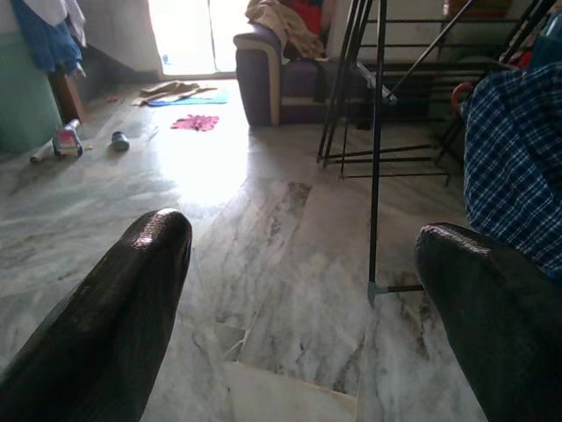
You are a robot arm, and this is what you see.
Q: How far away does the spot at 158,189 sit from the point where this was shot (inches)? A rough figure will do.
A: 59
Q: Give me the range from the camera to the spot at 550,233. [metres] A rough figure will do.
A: 0.45
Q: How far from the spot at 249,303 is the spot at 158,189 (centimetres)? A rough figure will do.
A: 73
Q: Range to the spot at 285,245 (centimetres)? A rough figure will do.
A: 122
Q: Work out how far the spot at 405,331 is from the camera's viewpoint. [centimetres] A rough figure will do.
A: 95
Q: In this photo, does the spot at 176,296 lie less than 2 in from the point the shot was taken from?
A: No
